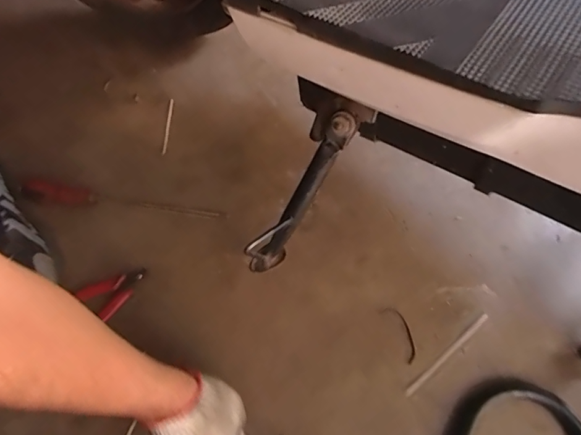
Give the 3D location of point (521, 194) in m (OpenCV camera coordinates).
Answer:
(0.228, -0.022, 0.416)

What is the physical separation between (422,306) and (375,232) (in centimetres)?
12.1

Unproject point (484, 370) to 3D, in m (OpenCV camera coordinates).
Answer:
(0.245, 0.194, 0.533)

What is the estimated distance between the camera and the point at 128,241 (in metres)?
0.615

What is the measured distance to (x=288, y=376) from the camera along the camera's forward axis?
1.703ft

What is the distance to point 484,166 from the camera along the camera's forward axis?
0.412 metres

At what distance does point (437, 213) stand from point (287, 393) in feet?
1.081

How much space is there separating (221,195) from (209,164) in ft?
0.212

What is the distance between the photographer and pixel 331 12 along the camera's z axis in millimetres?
310

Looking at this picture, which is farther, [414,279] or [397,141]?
[414,279]

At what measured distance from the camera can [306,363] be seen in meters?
0.526

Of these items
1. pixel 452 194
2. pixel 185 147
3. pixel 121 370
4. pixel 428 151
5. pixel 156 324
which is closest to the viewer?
pixel 121 370

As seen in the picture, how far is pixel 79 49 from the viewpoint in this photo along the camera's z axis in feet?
2.514

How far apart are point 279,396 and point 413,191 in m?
0.345

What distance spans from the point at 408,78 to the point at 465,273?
0.371m

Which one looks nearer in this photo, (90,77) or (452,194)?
(452,194)

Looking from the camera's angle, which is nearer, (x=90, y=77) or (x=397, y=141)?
(x=397, y=141)

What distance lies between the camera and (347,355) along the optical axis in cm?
53.4

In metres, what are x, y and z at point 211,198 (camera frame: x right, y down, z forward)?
(-0.120, -0.030, 0.643)

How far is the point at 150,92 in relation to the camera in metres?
0.729

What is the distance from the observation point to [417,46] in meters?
0.286

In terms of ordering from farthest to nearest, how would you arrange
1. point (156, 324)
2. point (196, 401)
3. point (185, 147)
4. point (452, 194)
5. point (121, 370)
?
point (185, 147), point (452, 194), point (156, 324), point (196, 401), point (121, 370)

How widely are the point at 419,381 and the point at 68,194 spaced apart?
0.550m
